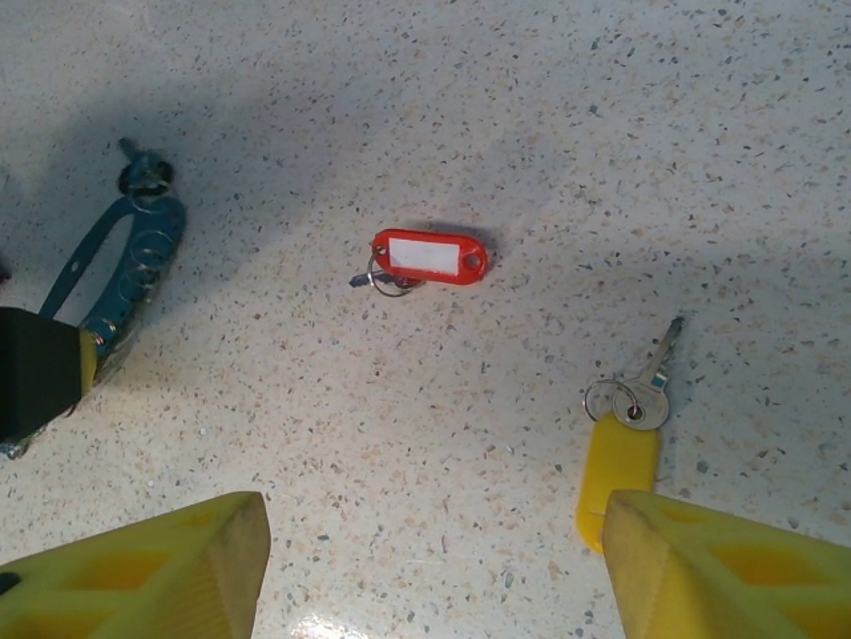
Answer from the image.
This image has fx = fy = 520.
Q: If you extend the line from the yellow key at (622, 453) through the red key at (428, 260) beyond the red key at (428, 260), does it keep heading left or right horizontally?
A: left
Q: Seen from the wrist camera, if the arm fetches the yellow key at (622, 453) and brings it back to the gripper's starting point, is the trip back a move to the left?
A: yes
